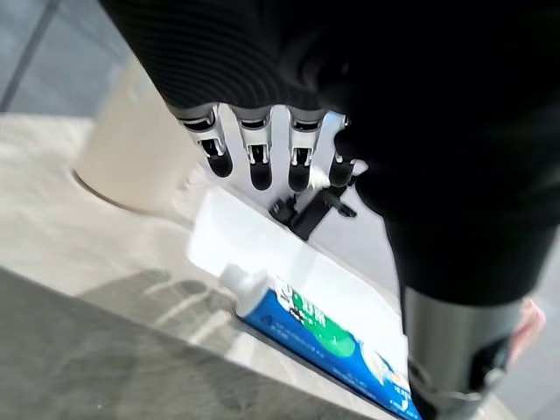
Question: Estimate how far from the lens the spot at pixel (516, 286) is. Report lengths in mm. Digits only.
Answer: 63

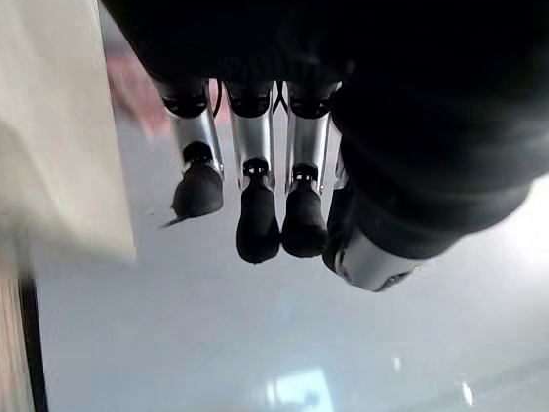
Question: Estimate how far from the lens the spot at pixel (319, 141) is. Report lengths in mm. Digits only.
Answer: 136

